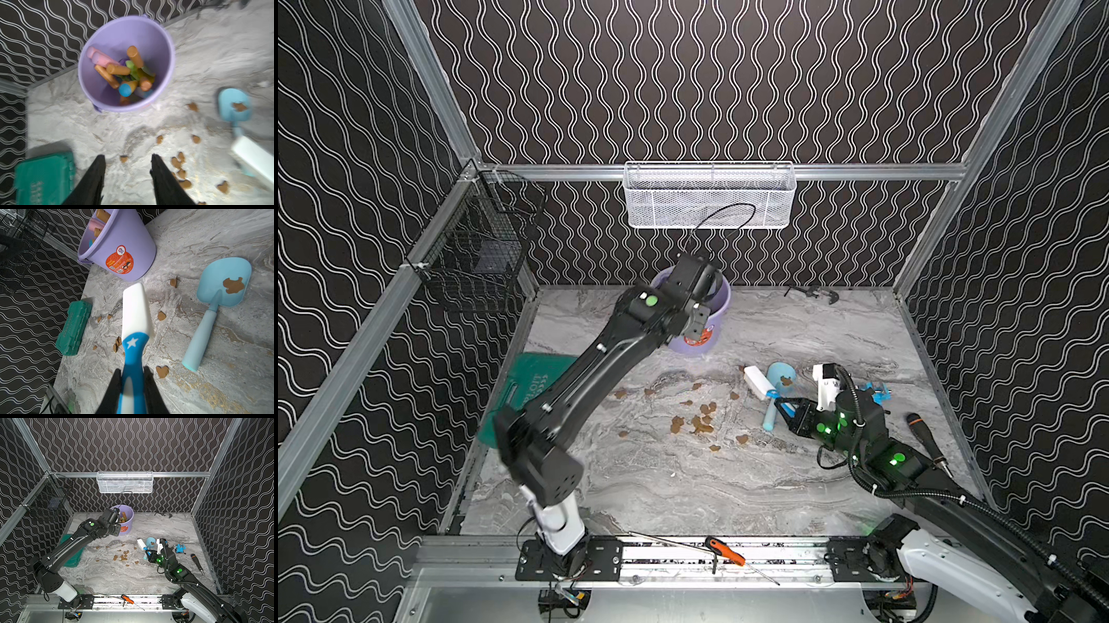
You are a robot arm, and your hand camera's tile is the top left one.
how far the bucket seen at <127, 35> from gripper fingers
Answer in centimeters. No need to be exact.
From the end effector fingertips to the bucket seen at <127, 35> it is 28 cm.
